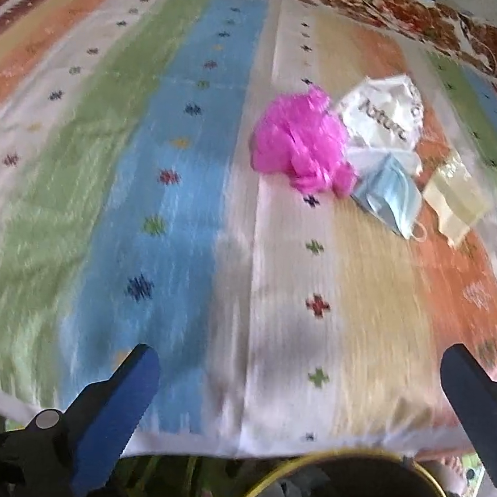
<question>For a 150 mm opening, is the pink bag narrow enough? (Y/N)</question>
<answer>Y.</answer>
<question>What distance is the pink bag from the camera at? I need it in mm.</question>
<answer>The pink bag sits about 325 mm away.</answer>
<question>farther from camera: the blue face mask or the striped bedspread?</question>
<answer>The blue face mask.</answer>
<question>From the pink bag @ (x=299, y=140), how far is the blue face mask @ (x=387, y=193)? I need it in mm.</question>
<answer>Estimated: 104 mm.</answer>
